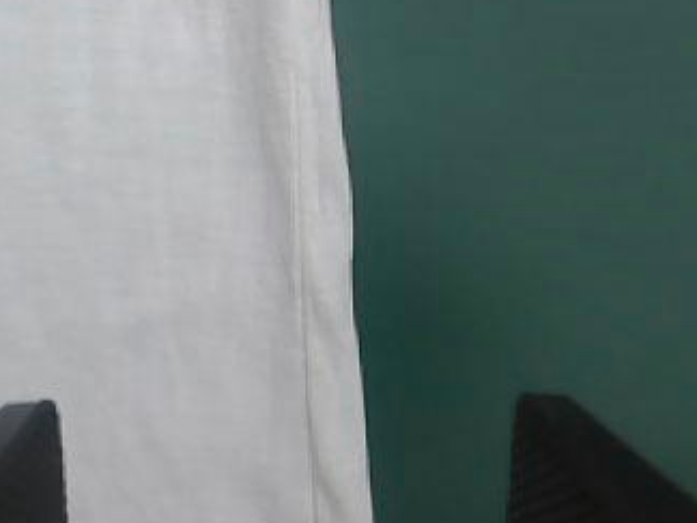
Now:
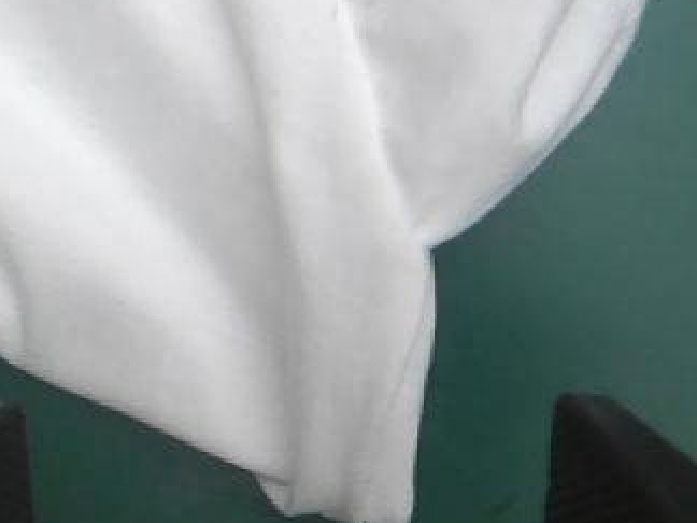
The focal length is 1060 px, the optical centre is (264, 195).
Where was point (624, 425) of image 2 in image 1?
on the gripper
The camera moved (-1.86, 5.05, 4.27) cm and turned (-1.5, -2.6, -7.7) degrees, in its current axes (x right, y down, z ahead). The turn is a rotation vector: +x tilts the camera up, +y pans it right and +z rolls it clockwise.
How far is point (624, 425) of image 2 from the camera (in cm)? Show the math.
In image 1: it moves with the camera, so can't triangulate
Depth by eye ≈ 10.8 cm
